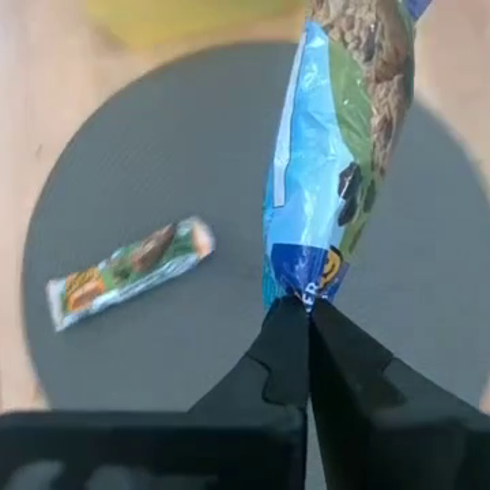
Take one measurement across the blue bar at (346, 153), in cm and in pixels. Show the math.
Actual span ≈ 3.1 cm
Edges: (276, 136), (388, 164)
Span in the image = √((388 - 276)² + (164 - 136)²) = 115 px
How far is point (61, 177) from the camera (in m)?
0.361
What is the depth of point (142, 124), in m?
0.360
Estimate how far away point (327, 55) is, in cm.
11.0
